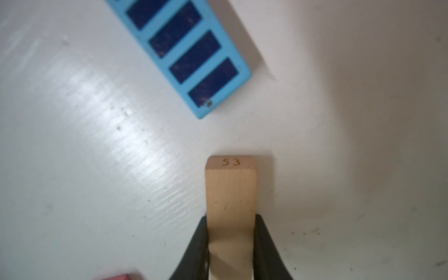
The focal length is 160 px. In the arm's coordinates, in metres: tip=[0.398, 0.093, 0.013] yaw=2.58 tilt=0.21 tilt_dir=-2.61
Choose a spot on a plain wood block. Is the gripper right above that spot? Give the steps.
Plain wood block: pixel (229, 189)
Where the gripper would land: (227, 227)
Gap right in the image ≈ -0.001 m
Gap up in the image ≈ 0.033 m
Image right, in the arm's axes = (cos(yaw), sin(yaw)) = (cos(2.58), sin(2.58)) = (-0.846, 0.533)
Image up, in the arm's axes = (-sin(yaw), cos(yaw)) = (-0.533, -0.846)
Move = gap right × image right + gap up × image up = -0.001 × (-0.846, 0.533) + 0.033 × (-0.533, -0.846) = (-0.017, -0.028) m
Goal = tip + move = (0.398, 0.093) + (-0.017, -0.028) = (0.381, 0.065) m
Distance to move = √((-0.017)² + (-0.028)²) = 0.033 m
Lined up (within 0.02 m)? 0.033 ≥ 0.02, so no
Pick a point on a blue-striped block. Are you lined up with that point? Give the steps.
Blue-striped block: pixel (191, 56)
Where the gripper would land: (227, 227)
Gap right in the image ≈ -0.016 m
Gap up in the image ≈ 0.086 m
Image right, in the arm's axes = (cos(yaw), sin(yaw)) = (cos(2.58), sin(2.58)) = (-0.846, 0.533)
Image up, in the arm's axes = (-sin(yaw), cos(yaw)) = (-0.533, -0.846)
Move = gap right × image right + gap up × image up = -0.016 × (-0.846, 0.533) + 0.086 × (-0.533, -0.846) = (-0.032, -0.081) m
Goal = tip + move = (0.398, 0.093) + (-0.032, -0.081) = (0.366, 0.012) m
Distance to move = √((-0.032)² + (-0.081)²) = 0.087 m
Lined up (within 0.02 m)? 0.087 ≥ 0.02, so no
